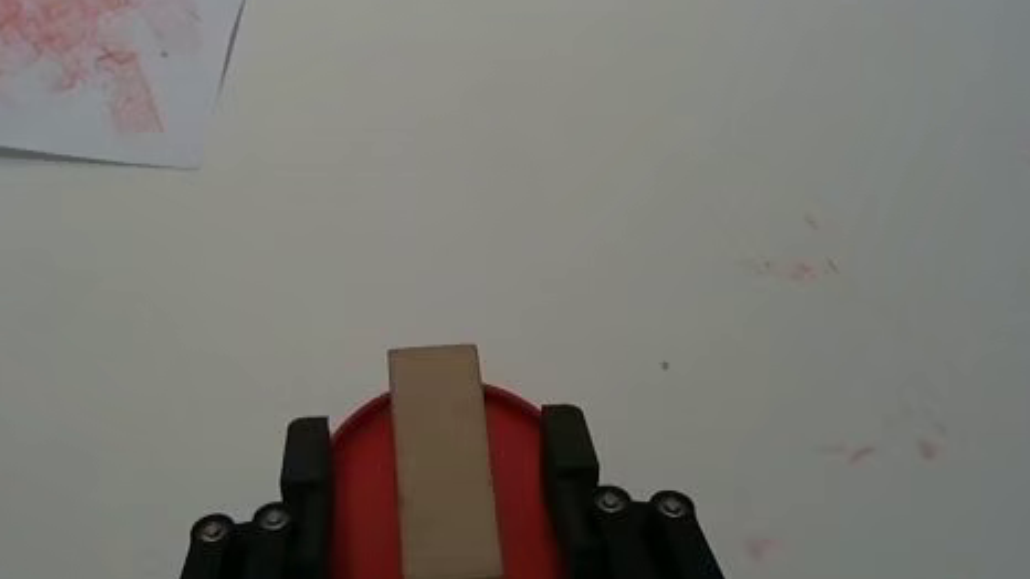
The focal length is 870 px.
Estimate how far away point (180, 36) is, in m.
0.277
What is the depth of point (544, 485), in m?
0.160
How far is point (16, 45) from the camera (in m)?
0.277
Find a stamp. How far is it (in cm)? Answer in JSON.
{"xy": [440, 469], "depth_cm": 15.5}
